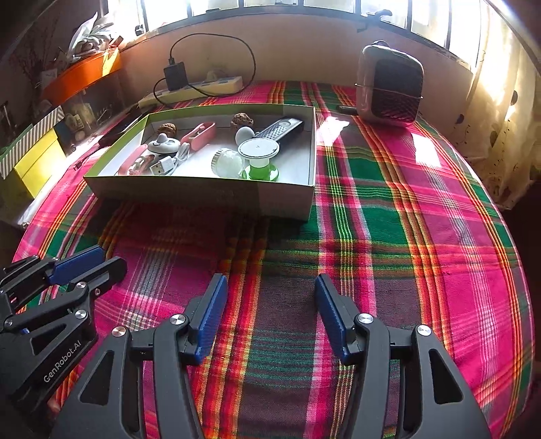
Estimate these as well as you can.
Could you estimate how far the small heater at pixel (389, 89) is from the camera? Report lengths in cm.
It's 21.8 centimetres away.
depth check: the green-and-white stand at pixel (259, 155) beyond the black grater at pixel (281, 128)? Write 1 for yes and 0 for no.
0
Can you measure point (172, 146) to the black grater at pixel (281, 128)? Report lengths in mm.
They're about 123 millimetres apart.
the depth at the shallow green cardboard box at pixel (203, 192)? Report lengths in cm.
14.8 centimetres, roughly.
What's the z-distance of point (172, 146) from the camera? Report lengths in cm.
Around 20.5 centimetres.
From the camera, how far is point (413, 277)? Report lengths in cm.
12.3 centimetres or so.
